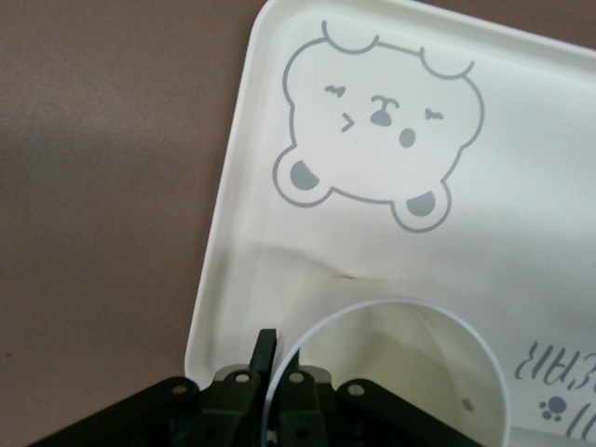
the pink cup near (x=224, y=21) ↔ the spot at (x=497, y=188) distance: Not in the image
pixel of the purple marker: Purple marker not visible
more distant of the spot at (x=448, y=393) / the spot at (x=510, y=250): The spot at (x=510, y=250)
